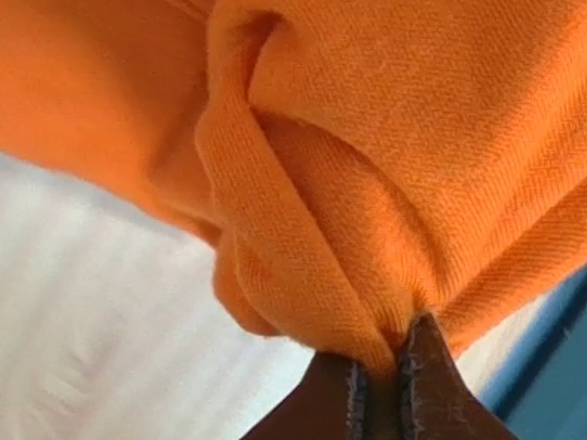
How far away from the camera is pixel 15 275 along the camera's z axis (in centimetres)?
24.0

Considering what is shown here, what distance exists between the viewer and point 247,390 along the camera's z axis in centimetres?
30.7

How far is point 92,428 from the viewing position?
280 millimetres

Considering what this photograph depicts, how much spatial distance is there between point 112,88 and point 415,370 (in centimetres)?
11.6

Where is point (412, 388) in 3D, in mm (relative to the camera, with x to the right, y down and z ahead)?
(13, 19, 107)

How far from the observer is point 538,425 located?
0.414 meters

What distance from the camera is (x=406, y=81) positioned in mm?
117

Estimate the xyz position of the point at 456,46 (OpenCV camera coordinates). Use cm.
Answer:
(2.0, -2.1, 11.7)

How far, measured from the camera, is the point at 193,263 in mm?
267

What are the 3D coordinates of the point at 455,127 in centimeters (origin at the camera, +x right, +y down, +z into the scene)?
(2.0, -1.1, 11.7)

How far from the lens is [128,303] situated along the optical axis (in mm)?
262

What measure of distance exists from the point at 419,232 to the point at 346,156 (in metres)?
0.014

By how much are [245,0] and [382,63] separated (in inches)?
0.82

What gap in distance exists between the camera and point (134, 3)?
0.199 metres

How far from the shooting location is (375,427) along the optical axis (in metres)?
0.095
